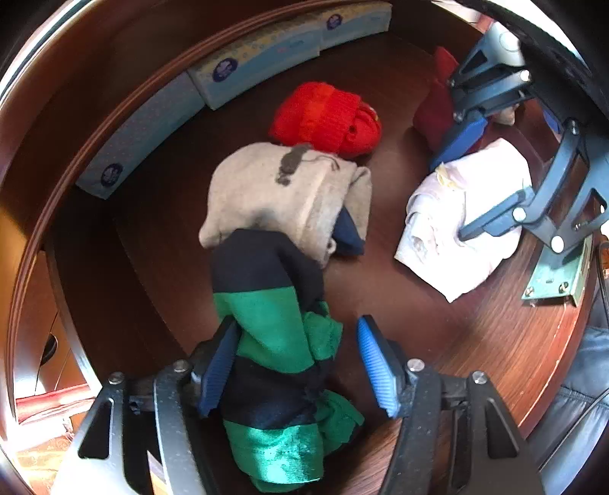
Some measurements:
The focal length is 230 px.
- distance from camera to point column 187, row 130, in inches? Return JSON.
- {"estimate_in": 6.2}
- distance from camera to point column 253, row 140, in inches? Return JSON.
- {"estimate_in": 5.9}
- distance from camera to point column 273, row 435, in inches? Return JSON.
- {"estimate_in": 3.2}
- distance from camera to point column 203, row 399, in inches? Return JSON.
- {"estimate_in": 2.5}
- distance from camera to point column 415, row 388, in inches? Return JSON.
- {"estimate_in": 2.4}
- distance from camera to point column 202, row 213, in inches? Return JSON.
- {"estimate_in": 5.7}
